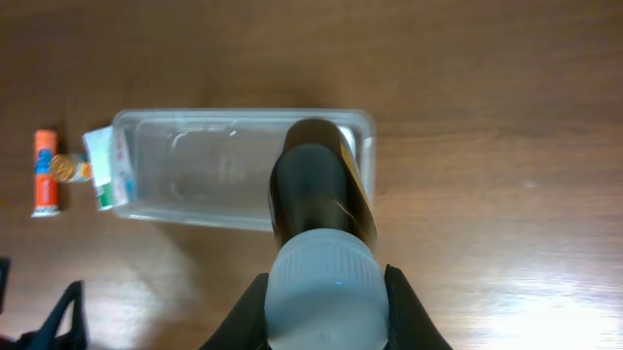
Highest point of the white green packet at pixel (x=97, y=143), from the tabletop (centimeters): 3.3
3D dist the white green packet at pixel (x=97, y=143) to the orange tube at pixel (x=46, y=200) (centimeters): 14.2
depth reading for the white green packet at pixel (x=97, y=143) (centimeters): 47.8
